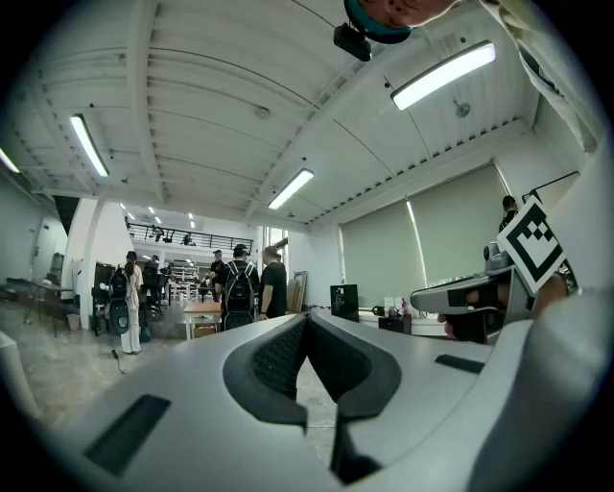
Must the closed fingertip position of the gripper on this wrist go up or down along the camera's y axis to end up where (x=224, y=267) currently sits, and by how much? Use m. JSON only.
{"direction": "down", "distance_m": 0.248}

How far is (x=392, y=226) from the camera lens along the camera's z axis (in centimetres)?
274.9

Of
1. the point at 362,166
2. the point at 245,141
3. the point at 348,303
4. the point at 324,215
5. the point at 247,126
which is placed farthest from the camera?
the point at 324,215

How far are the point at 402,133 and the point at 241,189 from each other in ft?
9.099

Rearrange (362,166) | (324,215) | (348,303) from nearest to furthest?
(362,166)
(348,303)
(324,215)

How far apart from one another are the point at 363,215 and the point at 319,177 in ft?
5.136

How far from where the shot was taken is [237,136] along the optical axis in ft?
4.941

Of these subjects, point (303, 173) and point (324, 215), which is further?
point (324, 215)

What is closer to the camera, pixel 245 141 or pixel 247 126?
pixel 247 126

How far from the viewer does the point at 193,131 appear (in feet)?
4.173

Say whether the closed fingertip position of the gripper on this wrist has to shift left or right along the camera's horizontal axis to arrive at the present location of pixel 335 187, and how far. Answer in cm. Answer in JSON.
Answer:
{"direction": "right", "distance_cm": 53.5}

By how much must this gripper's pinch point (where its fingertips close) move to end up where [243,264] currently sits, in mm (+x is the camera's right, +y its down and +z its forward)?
(-822, 217, 1656)

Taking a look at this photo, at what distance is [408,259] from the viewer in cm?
240.6

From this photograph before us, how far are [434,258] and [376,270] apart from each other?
1.148 m

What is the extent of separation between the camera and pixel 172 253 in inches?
149.22

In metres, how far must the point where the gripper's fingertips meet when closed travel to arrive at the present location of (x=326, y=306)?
3.765

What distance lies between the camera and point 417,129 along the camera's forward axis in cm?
130.9

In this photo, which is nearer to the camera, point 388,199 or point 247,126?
point 247,126

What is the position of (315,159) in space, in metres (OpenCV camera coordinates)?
(0.125, -1.242, 1.950)

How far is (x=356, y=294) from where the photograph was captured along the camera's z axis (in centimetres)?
278.0

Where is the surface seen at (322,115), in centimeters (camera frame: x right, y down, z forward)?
(17.5, -137.9, 126.1)

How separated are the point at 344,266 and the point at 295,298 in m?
1.915

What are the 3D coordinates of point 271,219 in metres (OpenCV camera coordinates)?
(-0.917, -0.640, 3.754)

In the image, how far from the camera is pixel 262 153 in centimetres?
181.5

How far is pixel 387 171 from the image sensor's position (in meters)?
2.133

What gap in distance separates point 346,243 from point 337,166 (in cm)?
202.4

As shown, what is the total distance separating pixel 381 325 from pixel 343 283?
4.321 feet
